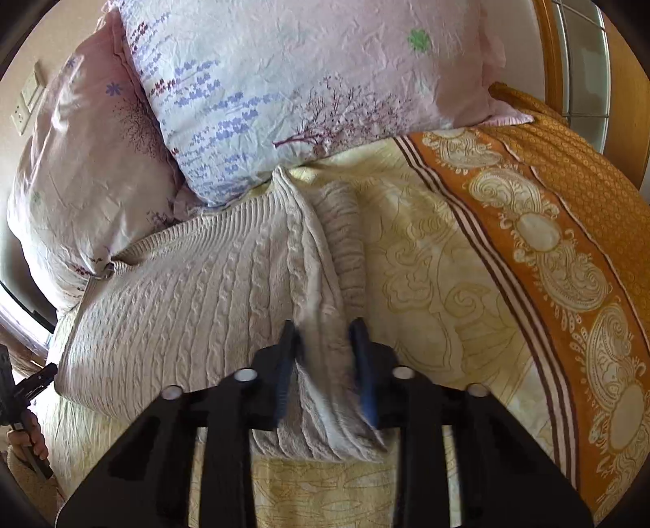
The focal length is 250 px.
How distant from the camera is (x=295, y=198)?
20.0 centimetres

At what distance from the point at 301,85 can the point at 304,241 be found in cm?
14.5

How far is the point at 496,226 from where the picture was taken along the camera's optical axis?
146 millimetres

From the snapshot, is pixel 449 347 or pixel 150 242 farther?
pixel 150 242

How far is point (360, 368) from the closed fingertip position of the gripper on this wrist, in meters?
0.044

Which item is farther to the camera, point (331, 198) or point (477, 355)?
point (331, 198)

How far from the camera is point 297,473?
9.5 cm

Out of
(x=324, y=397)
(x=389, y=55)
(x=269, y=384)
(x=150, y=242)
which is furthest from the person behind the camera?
(x=150, y=242)

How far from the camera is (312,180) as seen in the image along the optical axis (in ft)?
0.804

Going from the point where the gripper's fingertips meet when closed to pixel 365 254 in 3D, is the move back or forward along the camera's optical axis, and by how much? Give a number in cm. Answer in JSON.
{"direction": "forward", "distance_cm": 4.4}

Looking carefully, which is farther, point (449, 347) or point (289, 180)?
point (289, 180)

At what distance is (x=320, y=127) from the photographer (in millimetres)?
218

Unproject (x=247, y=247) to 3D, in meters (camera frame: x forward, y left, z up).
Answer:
(0.188, 0.060, 0.013)

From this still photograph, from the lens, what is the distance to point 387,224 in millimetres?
178

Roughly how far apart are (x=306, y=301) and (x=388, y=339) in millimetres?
49

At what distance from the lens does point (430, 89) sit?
0.587ft

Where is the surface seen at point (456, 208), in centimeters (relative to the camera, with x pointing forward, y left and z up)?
(16.6, -9.8, 4.2)

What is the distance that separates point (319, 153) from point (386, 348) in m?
0.221

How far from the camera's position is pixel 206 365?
0.122m

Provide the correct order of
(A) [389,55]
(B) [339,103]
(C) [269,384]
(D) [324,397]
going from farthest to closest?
(B) [339,103], (A) [389,55], (D) [324,397], (C) [269,384]

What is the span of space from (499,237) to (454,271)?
1.82 inches

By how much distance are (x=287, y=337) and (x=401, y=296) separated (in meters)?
0.075

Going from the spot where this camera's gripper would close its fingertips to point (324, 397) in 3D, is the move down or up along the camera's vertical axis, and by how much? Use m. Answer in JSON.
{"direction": "down", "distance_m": 0.019}

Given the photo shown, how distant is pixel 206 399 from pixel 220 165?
0.253m

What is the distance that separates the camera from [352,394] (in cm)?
9.3

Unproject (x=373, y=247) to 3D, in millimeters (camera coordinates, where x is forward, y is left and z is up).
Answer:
(173, -35, 11)

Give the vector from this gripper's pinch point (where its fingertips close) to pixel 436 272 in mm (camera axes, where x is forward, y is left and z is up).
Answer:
(12, -67, 31)
